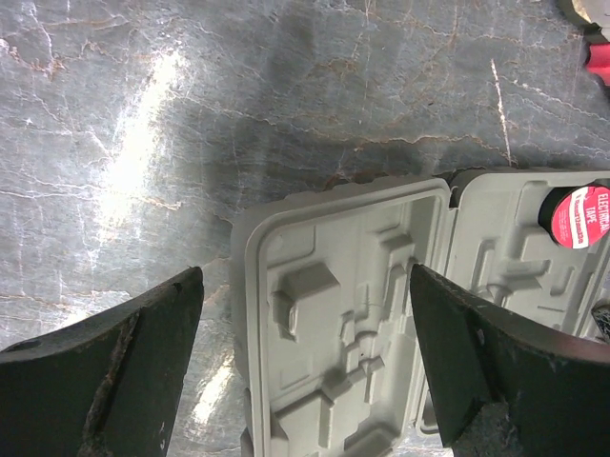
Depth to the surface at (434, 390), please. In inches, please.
4.8 inches
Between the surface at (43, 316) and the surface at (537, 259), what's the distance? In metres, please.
0.301 metres
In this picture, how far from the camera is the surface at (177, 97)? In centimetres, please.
17.7 centimetres
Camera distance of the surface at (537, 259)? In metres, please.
0.244 metres
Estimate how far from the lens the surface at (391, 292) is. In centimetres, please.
20.6 centimetres
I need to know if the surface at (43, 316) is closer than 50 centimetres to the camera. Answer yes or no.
yes
